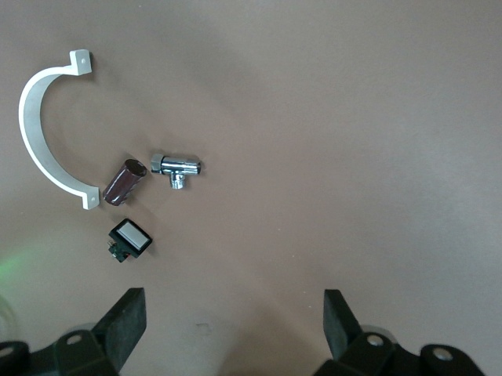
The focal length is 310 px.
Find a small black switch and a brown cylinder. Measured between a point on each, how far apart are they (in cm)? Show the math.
Small black switch: pixel (129, 240), depth ≈ 40.7 cm
Brown cylinder: pixel (125, 181), depth ≈ 37.7 cm
Offset in the image plane ≈ 7.8 cm
Depth offset = 40.7 - 37.7 = 3.0 cm
Total distance = √(offset in the image plane² + depth offset²) = √(7.8² + 3.0²) = 8.4 cm
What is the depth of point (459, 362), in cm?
9.2
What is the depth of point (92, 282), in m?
0.487
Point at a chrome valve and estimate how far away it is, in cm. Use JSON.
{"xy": [176, 167], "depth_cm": 36.2}
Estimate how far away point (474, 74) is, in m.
0.290
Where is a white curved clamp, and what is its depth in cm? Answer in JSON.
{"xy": [38, 133], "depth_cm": 39.8}
